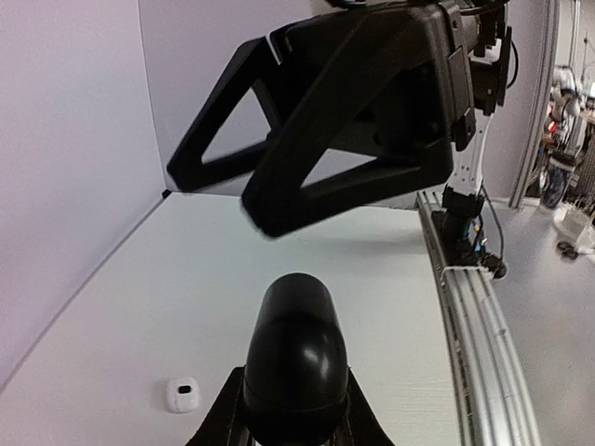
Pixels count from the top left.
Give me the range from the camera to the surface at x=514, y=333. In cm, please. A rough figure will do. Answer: 42
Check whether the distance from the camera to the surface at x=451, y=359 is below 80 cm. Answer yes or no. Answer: Yes.
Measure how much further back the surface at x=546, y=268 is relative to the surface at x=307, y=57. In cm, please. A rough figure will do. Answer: 41
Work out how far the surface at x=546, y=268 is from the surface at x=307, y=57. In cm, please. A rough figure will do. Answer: 73
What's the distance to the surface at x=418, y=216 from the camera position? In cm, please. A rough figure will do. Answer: 77
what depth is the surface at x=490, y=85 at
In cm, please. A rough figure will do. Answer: 37
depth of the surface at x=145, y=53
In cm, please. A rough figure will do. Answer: 73
